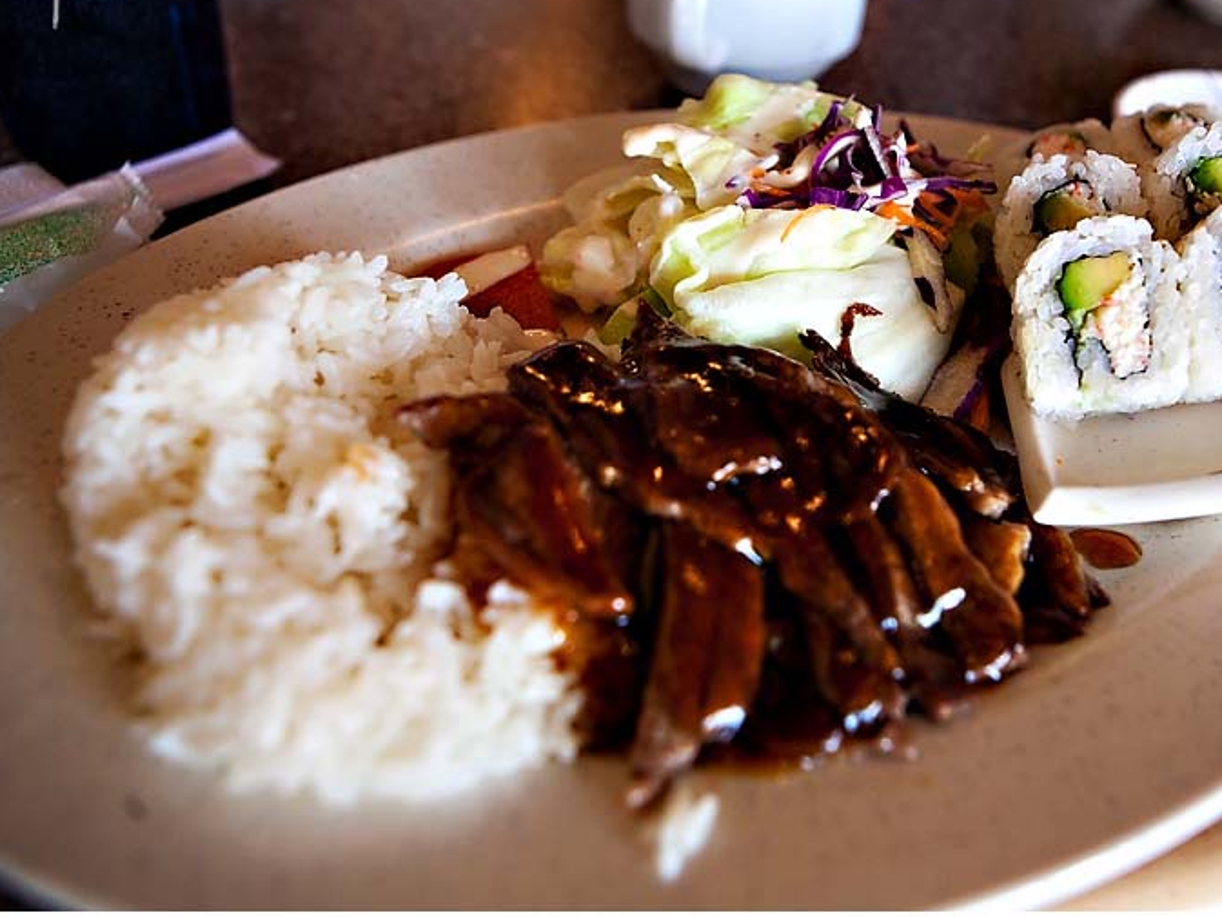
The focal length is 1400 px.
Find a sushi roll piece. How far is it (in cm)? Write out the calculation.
Pixel: (1101, 322)
Edge pixels: (1097, 413), (1108, 215)
Apparent size = √((1108 − 1097)² + (413 − 215)²) = 198 px
Actual size ≈ 4.2 cm
Distance from the camera = focal length × actual size ÷ apparent size = 1400 × 4.2 ÷ 198 = 29.7 cm
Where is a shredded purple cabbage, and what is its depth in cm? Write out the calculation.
Pixel: (865, 167)
Edge pixels: (729, 184), (985, 166)
Apparent size = √((985 − 729)² + (184 − 166)²) = 257 px
Actual size ≈ 6.2 cm
Distance from the camera = focal length × actual size ÷ apparent size = 1400 × 6.2 ÷ 257 = 33.8 cm
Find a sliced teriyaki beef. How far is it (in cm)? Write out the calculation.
Pixel: (750, 545)
Edge pixels: (402, 414), (1077, 632)
Apparent size = √((1077 − 402)² + (632 − 414)²) = 709 px
Actual size ≈ 13.0 cm
Distance from the camera = focal length × actual size ÷ apparent size = 1400 × 13.0 ÷ 709 = 25.7 cm
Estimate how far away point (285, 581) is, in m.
0.240
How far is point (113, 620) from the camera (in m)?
0.238
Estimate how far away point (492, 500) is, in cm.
25.2
